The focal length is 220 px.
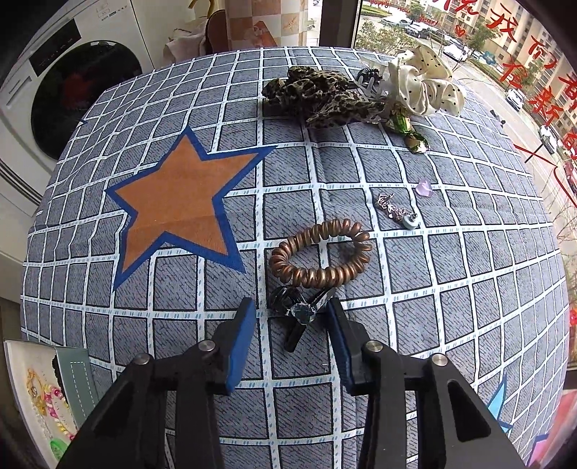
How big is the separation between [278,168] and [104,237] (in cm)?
16.2

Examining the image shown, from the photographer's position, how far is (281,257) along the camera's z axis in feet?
0.414

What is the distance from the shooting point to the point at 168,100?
210 mm

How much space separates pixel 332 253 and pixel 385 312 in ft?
0.170

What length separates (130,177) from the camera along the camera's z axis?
16.4 centimetres

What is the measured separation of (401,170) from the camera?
166 mm

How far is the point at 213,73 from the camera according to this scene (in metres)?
0.230

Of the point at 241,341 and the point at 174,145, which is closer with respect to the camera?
the point at 241,341

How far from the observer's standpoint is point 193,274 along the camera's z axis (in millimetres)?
136

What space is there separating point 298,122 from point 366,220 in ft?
0.370

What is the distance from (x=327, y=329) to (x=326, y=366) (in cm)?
2.3

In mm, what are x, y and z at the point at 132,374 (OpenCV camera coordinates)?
(-56, 45, 54)

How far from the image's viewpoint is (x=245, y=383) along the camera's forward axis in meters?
0.113

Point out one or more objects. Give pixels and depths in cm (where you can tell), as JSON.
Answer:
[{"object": "pale purple bead", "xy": [424, 188], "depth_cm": 15.9}, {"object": "checked cloth", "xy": [397, 289], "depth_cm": 13.3}, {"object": "copper spiral hair tie", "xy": [321, 253]}, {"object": "clear gem", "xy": [301, 313]}, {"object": "leopard scrunchie", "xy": [325, 96], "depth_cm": 15.8}, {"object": "washing machine", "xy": [72, 72]}]

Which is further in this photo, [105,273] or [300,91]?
[300,91]

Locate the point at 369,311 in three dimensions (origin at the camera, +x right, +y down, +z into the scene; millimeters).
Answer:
(49, 40, 127)

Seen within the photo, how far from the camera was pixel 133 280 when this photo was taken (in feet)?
0.437

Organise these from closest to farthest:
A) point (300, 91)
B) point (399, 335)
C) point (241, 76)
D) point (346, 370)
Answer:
point (346, 370) → point (399, 335) → point (300, 91) → point (241, 76)
